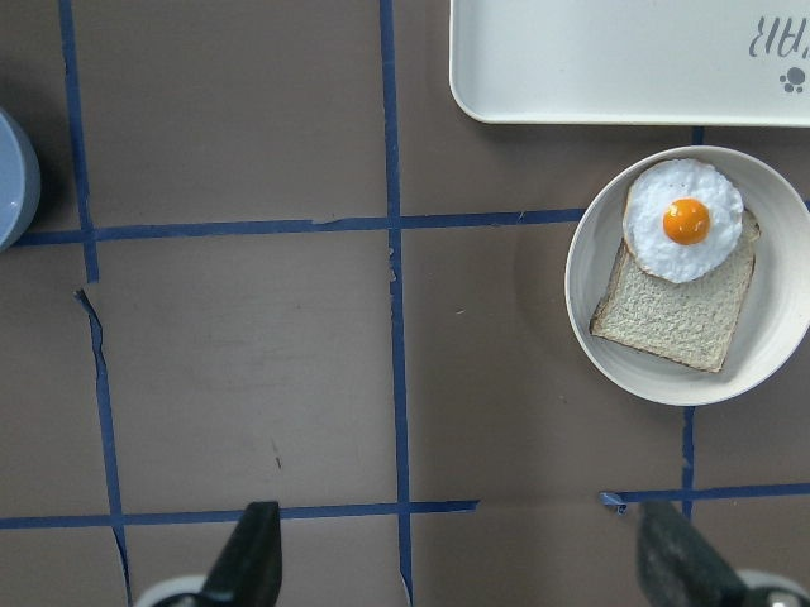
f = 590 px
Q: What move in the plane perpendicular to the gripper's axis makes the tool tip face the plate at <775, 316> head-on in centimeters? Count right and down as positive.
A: [+27.9, -1.3]
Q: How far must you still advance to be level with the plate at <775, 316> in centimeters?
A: 31.5
